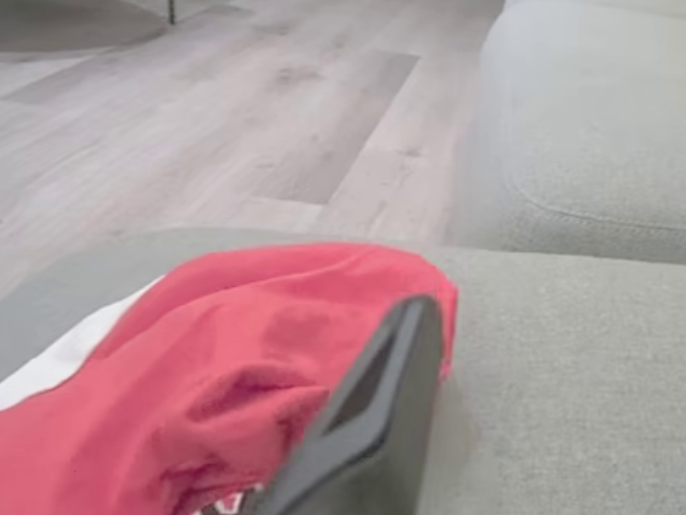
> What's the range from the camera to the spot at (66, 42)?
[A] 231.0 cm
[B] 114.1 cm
A
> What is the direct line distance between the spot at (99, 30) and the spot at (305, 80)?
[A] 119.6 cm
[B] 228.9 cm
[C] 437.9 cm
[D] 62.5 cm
D
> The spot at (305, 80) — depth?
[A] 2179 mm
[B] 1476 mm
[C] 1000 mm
A
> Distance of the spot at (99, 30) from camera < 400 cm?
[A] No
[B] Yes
B
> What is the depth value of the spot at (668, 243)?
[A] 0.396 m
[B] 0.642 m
B
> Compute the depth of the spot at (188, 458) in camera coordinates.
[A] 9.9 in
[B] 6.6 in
A
